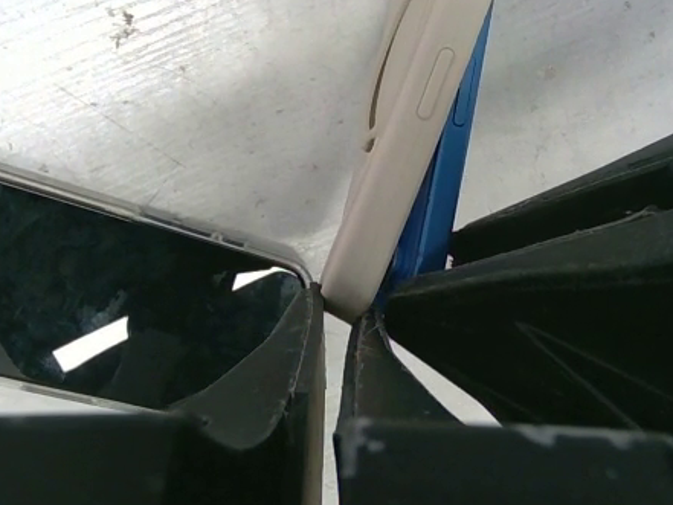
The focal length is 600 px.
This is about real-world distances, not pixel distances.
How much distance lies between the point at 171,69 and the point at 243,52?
0.084 feet

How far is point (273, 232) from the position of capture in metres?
0.233

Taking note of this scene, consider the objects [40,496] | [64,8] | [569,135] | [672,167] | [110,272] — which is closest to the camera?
[40,496]

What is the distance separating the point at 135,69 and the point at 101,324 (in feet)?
0.300

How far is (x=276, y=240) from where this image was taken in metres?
0.234

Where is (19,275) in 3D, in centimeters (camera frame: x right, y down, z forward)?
(-10.9, 0.8, 21.0)

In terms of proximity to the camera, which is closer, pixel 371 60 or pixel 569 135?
pixel 371 60

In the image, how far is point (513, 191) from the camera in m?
0.251

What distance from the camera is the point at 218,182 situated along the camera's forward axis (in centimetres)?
22.3

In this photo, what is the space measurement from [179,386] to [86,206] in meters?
0.076

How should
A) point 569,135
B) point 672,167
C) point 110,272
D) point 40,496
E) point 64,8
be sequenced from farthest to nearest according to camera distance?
point 569,135 > point 110,272 > point 64,8 > point 672,167 > point 40,496

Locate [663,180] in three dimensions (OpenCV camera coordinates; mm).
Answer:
(72, -16, 129)

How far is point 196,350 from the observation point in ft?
0.759

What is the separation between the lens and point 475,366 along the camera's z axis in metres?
0.122

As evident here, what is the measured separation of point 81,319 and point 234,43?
4.44 inches

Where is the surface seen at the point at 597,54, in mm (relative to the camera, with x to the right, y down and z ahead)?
(108, -82, 243)

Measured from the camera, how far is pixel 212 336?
0.231 m

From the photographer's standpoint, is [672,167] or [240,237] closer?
[672,167]

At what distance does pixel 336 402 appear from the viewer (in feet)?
0.277

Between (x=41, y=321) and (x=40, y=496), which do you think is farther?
(x=41, y=321)

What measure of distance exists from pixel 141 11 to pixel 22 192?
73mm

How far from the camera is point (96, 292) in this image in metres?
0.218

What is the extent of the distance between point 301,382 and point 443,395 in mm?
192
